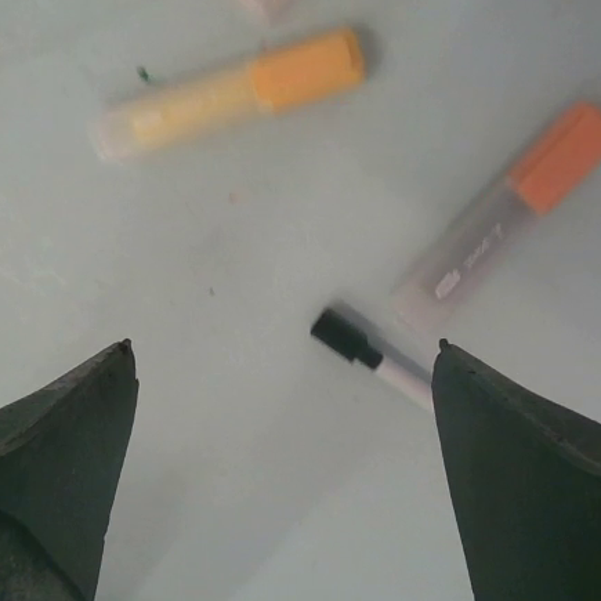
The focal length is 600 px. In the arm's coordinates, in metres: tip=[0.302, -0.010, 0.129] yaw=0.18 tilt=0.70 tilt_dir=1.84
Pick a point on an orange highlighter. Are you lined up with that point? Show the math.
Orange highlighter: at (575, 144)
Where the gripper would land, going straight down: (303, 272)
Offset right in the image ~ 0.109 m
Offset up in the image ~ 0.055 m
Image right, in the arm's axes = (cos(yaw), sin(yaw)) = (cos(0.18), sin(0.18)) = (0.984, 0.179)
Image up, in the arm's axes = (-sin(yaw), cos(yaw)) = (-0.179, 0.984)
Move = offset right * image right + offset up * image up = 0.109 * (0.984, 0.179) + 0.055 * (-0.179, 0.984) = (0.097, 0.074) m
Goal = tip + move = (0.302, -0.010) + (0.097, 0.074) = (0.399, 0.064) m
Distance to move = sqrt(0.097**2 + 0.074**2) = 0.122 m
Lined up (within 0.02 m)? 0.122 >= 0.02, so no
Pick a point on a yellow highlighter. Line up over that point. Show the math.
Yellow highlighter: at (303, 72)
Where the gripper would land, going straight down: (303, 272)
Offset right in the image ~ 0.000 m
Offset up in the image ~ 0.083 m
Image right, in the arm's axes = (cos(yaw), sin(yaw)) = (cos(0.18), sin(0.18)) = (0.984, 0.179)
Image up, in the arm's axes = (-sin(yaw), cos(yaw)) = (-0.179, 0.984)
Move = offset right * image right + offset up * image up = 0.000 * (0.984, 0.179) + 0.083 * (-0.179, 0.984) = (-0.015, 0.082) m
Goal = tip + move = (0.302, -0.010) + (-0.015, 0.082) = (0.287, 0.072) m
Distance to move = sqrt((-0.015)**2 + 0.082**2) = 0.083 m
Lined up before the move (within 0.02 m)? 0.083 >= 0.02, so no
